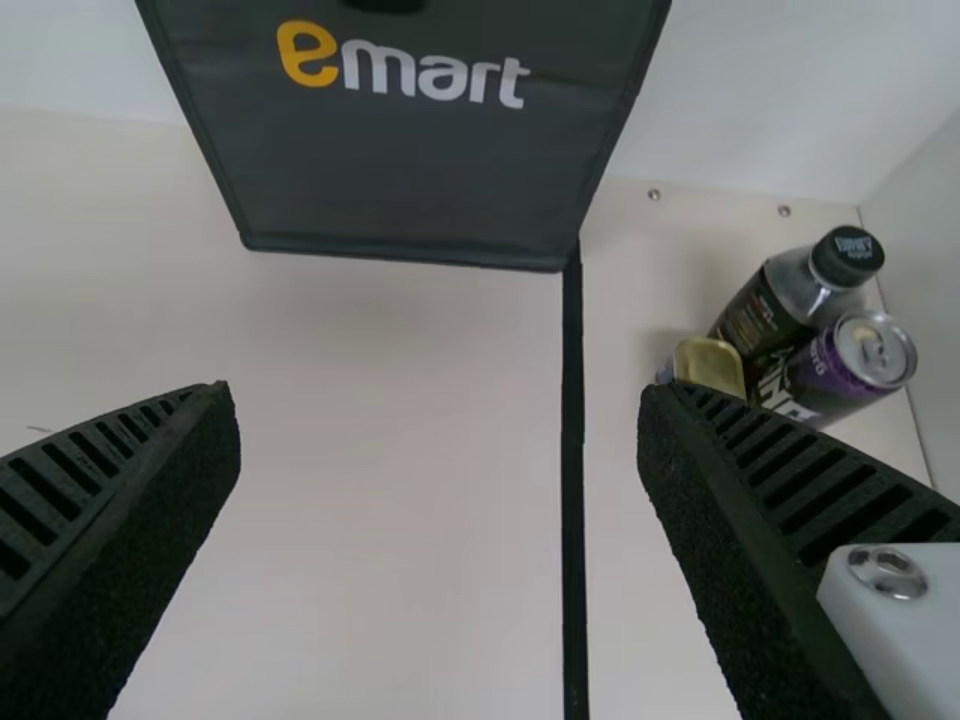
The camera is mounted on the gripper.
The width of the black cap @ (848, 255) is 4.2 centimetres.
